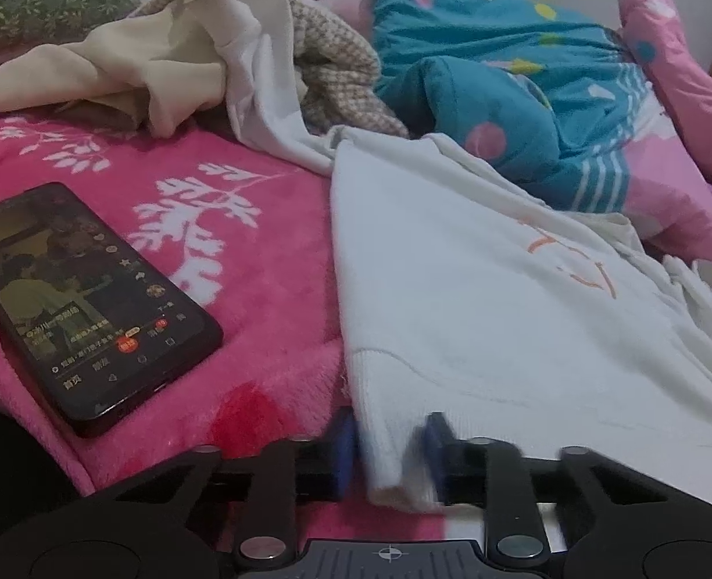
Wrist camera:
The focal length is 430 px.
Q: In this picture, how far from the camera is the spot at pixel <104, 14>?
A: That's 459 mm.
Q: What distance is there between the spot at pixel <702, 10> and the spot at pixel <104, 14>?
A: Close to 2879 mm.
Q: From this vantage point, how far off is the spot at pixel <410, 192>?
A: That's 368 mm.
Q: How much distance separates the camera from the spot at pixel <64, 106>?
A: The camera is 289 mm from the spot at pixel <64, 106>.
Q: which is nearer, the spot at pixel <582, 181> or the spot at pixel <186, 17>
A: The spot at pixel <186, 17> is closer to the camera.
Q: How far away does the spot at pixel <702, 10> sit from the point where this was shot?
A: The camera is 1514 mm from the spot at pixel <702, 10>.
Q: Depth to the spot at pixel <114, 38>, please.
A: 290 mm or so.
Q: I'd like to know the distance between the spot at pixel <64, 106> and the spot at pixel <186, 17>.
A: 135 mm or so.
